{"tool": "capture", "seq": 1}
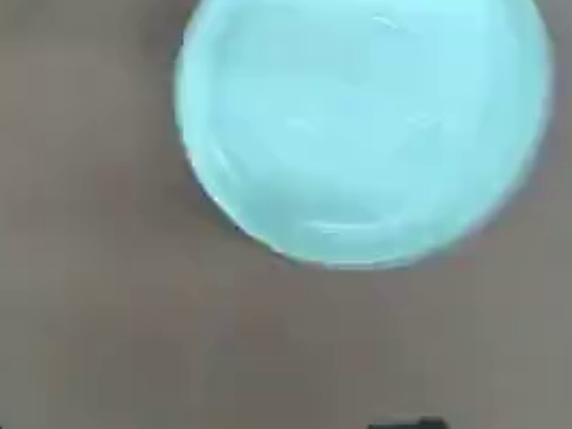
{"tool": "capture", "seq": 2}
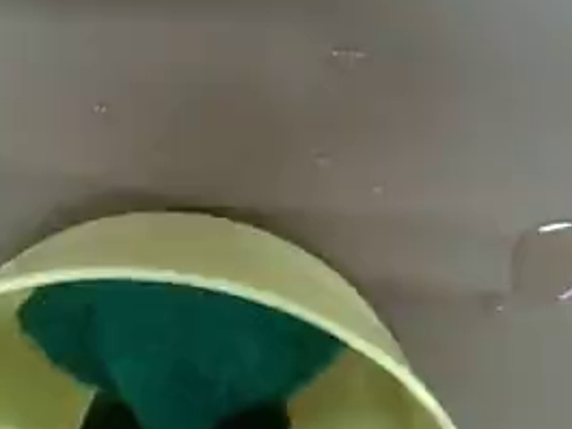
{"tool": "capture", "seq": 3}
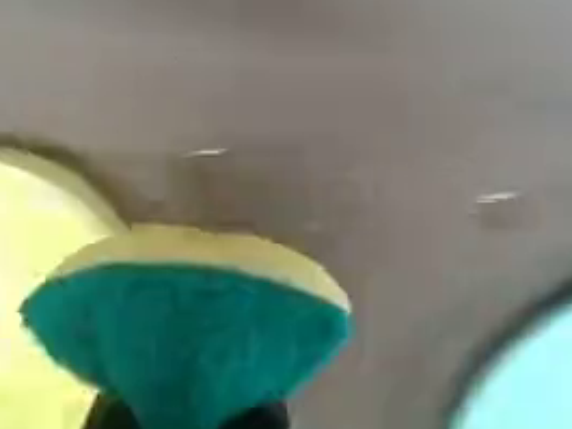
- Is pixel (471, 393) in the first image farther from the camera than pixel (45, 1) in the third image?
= yes
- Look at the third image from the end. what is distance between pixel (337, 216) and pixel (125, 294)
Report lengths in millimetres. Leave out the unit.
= 127
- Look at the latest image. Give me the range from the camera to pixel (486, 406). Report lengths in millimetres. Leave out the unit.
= 319
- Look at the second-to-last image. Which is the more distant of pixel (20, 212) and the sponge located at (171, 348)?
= pixel (20, 212)
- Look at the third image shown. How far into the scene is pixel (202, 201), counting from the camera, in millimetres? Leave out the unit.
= 301
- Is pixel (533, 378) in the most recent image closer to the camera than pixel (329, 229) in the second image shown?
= no
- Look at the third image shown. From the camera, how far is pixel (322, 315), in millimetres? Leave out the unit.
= 137
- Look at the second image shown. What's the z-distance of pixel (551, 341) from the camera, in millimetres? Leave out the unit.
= 181
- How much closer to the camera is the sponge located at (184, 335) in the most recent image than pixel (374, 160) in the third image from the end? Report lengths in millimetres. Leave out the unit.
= 312
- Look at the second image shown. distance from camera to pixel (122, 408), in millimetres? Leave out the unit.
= 133
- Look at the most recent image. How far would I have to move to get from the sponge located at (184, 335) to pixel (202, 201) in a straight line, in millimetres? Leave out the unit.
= 172
